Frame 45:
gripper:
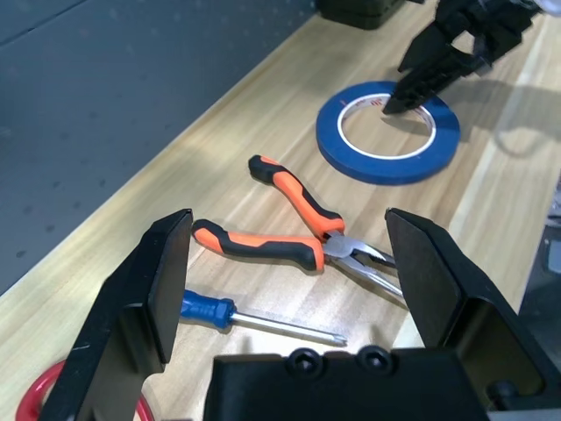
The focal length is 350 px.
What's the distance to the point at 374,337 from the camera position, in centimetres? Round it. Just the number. 21
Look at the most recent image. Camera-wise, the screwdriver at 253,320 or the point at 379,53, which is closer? screwdriver at 253,320
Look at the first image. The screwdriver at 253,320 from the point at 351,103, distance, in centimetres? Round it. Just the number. 23
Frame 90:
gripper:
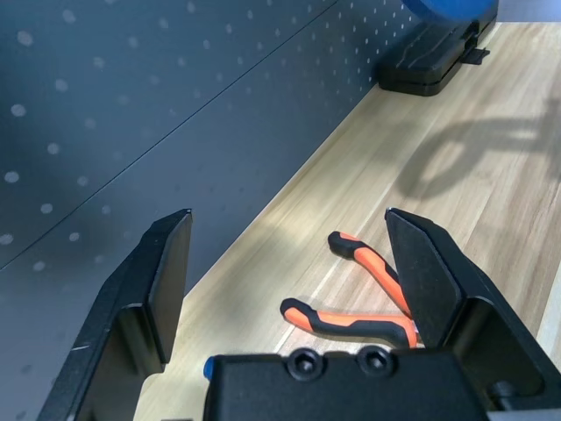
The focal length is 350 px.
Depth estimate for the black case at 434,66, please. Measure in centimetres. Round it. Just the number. 43
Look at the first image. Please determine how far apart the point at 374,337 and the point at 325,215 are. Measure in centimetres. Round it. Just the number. 9
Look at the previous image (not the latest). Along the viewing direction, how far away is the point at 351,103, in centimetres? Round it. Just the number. 34
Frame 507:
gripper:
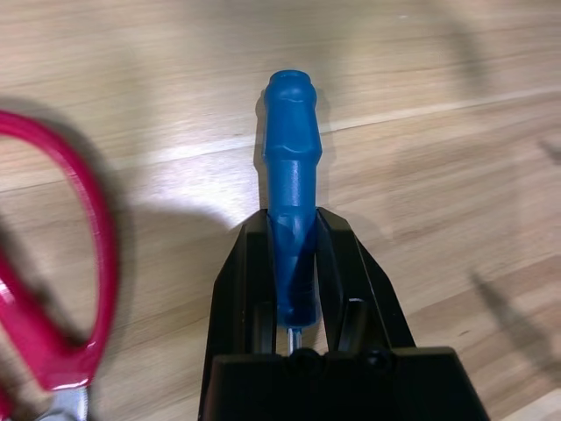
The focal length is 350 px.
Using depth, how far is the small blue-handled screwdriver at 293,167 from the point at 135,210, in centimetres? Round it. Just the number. 6
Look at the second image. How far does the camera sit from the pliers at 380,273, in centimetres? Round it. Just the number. 27
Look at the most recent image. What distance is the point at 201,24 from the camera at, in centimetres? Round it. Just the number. 14
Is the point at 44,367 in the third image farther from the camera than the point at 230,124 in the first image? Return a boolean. false
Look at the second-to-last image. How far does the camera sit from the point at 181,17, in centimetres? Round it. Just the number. 23
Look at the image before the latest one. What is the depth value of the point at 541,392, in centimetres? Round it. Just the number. 6
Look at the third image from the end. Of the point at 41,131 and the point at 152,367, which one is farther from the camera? point at 41,131
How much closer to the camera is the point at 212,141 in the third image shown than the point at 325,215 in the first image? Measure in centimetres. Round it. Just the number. 12
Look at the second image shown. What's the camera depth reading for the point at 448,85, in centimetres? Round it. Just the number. 46
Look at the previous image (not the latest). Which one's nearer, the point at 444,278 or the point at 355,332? point at 444,278
